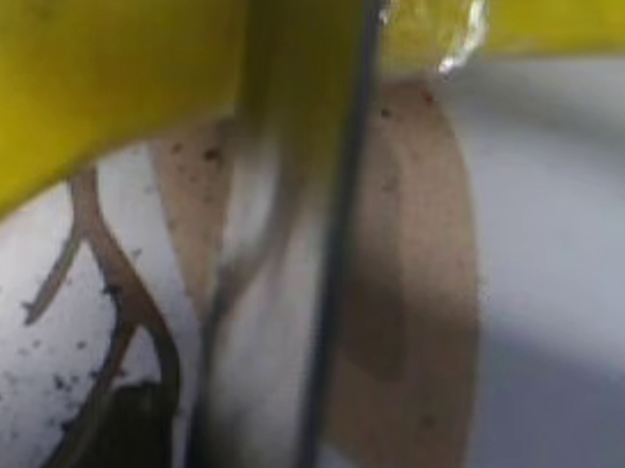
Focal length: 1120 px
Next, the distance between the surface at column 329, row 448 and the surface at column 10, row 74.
7 centimeters.
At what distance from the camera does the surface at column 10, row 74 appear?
9 centimeters.
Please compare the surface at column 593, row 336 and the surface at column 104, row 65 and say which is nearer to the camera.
The surface at column 104, row 65.
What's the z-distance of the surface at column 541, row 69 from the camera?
14 centimeters.
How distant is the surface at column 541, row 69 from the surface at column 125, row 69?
6 centimeters.
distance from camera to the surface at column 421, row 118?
14 centimeters.
